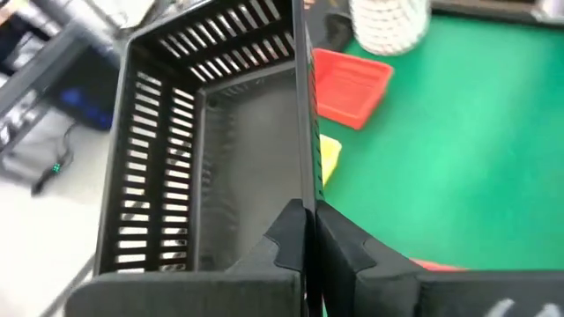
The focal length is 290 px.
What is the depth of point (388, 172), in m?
0.437
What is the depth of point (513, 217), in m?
0.354
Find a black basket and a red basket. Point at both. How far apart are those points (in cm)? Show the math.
Black basket: pixel (214, 157), depth ≈ 19.9 cm
Red basket: pixel (351, 77), depth ≈ 52.8 cm
Gap across the image ≈ 22.9 cm
Depth gap = 52.8 - 19.9 = 32.9 cm
Straight-line distance = √(gap across the image² + depth gap²) = √(22.9² + 32.9²) = 40.1 cm
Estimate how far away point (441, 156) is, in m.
0.421
